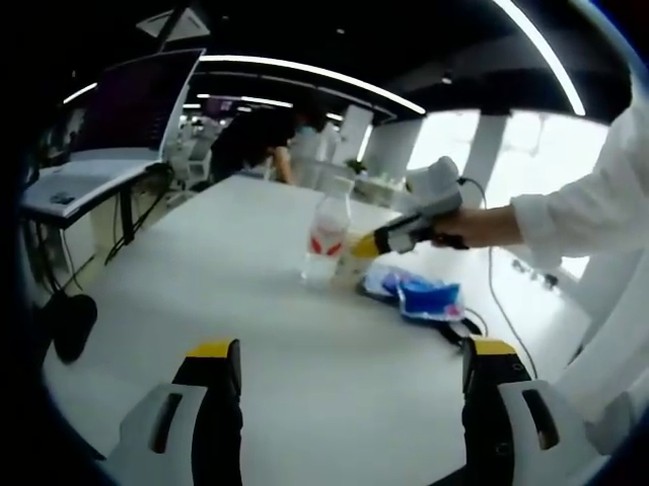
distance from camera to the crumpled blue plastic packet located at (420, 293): 35.6 cm.
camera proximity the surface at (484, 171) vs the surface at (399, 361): The surface at (399, 361).
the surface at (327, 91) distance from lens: 416.3 cm.
